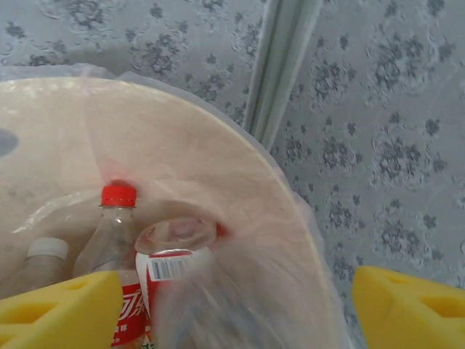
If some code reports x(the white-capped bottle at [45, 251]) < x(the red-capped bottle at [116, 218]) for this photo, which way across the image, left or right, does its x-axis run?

Right

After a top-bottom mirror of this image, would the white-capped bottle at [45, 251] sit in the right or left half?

Left

